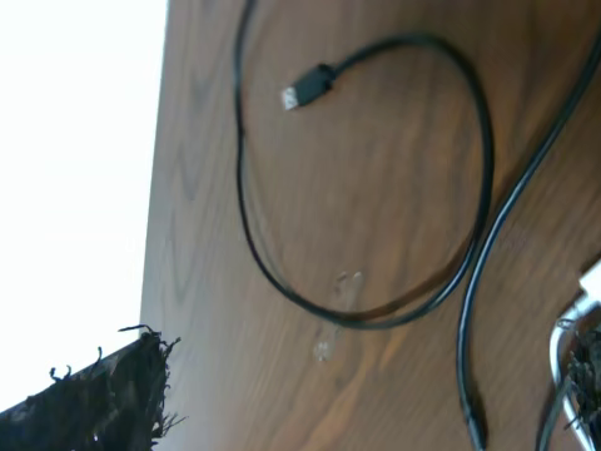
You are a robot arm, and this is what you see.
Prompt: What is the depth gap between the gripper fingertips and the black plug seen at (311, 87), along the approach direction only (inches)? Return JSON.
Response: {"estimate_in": 6.8}

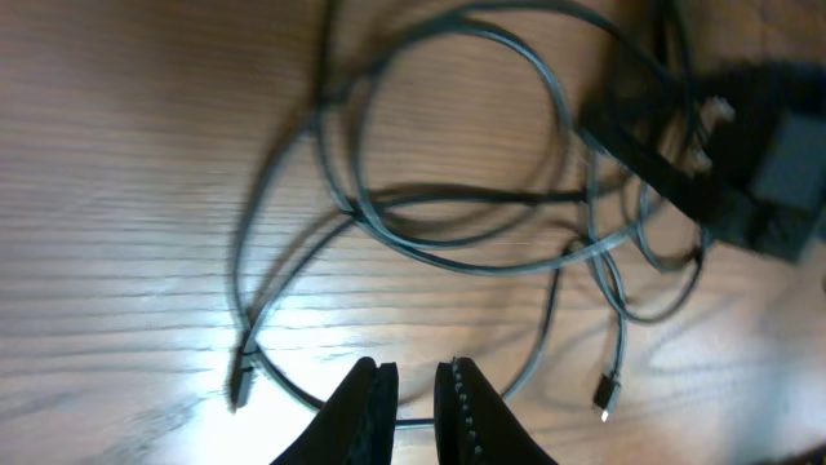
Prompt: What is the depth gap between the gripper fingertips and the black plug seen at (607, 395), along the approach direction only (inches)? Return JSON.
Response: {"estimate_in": 5.2}

